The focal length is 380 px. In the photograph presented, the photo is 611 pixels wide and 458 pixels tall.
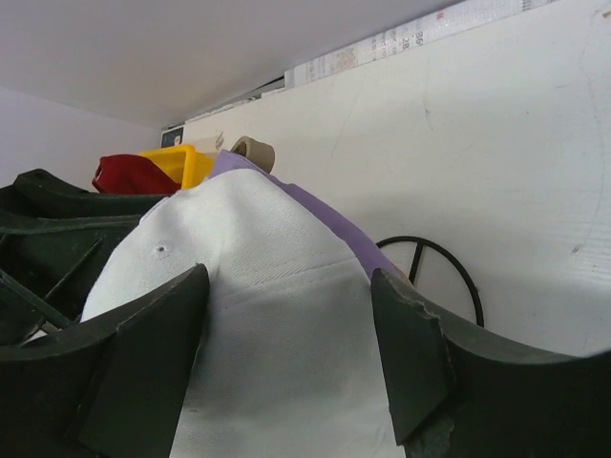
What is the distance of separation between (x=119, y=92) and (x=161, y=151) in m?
0.14

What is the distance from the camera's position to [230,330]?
0.438ft

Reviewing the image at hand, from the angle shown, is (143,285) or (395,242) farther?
(395,242)

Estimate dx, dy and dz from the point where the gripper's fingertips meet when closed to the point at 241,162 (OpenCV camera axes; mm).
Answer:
(-24, -50, 23)

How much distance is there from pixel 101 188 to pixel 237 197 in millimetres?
533

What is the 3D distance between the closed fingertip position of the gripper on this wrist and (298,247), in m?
0.01

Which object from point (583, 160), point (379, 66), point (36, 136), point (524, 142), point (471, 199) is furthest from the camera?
point (36, 136)

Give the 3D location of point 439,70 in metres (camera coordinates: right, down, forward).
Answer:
(0.120, -0.148, 0.334)

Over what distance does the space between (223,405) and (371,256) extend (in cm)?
8.3

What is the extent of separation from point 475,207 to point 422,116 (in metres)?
0.10

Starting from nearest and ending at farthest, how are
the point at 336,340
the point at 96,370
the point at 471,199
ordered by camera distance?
1. the point at 96,370
2. the point at 336,340
3. the point at 471,199

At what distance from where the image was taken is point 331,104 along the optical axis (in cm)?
43.2

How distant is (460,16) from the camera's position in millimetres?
333

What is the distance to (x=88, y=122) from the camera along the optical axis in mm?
761

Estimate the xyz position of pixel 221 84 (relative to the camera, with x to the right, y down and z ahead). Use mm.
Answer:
(-134, -237, 586)

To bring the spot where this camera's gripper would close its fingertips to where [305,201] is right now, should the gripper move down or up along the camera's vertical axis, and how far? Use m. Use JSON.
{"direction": "up", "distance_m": 0.031}

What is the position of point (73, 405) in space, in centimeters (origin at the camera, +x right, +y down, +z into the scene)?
(-4.0, 3.0, 6.4)

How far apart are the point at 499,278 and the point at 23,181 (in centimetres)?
34.9

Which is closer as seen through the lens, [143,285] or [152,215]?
[143,285]

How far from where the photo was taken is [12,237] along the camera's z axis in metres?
0.21

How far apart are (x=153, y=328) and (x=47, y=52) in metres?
0.62

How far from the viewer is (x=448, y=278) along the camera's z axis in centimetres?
30.9

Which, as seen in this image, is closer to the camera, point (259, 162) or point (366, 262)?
point (366, 262)

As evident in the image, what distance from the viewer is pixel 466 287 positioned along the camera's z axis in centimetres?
29.7

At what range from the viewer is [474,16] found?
1.059ft

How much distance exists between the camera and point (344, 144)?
0.41 metres

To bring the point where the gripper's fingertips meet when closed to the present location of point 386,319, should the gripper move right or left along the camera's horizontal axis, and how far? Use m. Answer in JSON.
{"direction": "right", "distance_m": 0.033}
